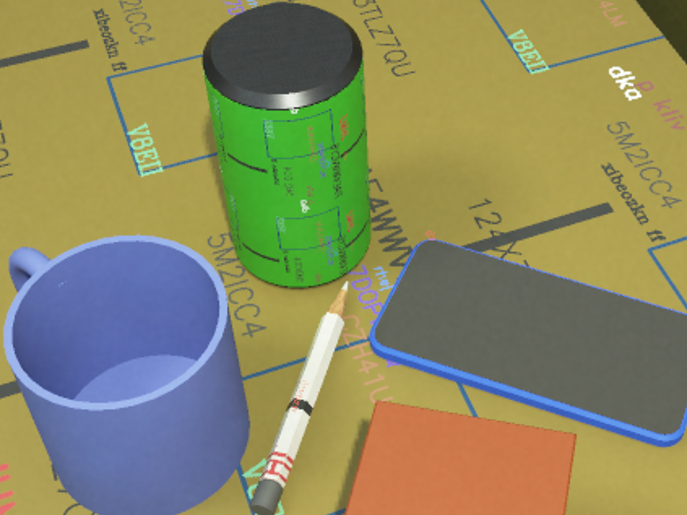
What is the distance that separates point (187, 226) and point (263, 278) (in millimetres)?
56

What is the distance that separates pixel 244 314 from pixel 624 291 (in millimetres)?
178

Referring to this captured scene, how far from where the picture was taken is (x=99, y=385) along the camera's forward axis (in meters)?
0.55

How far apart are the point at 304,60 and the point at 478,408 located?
0.548 ft

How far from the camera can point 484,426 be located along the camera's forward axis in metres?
0.45

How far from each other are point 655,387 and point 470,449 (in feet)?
0.41

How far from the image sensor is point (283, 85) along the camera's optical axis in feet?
1.63

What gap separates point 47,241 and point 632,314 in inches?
11.06

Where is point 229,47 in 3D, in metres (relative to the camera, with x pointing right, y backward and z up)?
(-0.046, -0.513, 0.086)

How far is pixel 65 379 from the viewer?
0.54 meters

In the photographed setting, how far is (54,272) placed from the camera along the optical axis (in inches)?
19.57

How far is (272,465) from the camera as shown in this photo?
0.51 metres

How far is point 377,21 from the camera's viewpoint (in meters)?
0.71

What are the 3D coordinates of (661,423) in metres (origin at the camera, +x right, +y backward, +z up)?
(0.135, -0.518, -0.071)

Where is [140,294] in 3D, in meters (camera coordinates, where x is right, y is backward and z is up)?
(-0.084, -0.527, -0.015)

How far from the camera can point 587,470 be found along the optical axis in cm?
51.5

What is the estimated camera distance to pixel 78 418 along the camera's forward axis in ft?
1.50
